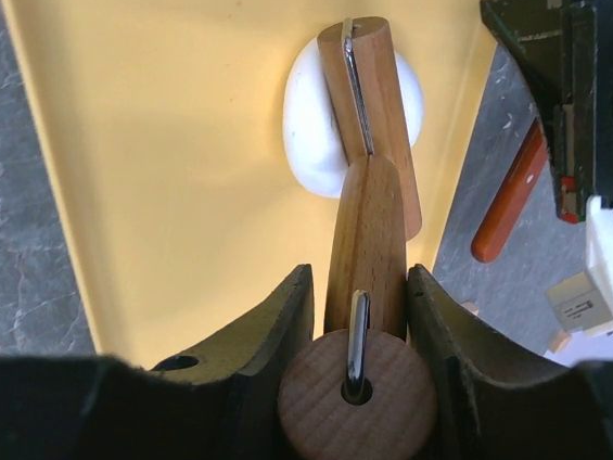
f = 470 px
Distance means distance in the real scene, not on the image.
- Can you estimate how far the spot at 356,128 is from the spot at 608,46?
- 0.097 m
- Tell me the distance from the camera to the spot at 229,422.
- 0.061 m
- From the spot at 457,342, how far is the spot at 229,422?
- 0.043 m
- Compare the depth of the spot at 240,205 and the spot at 356,128; which is closer to the camera?
- The spot at 356,128
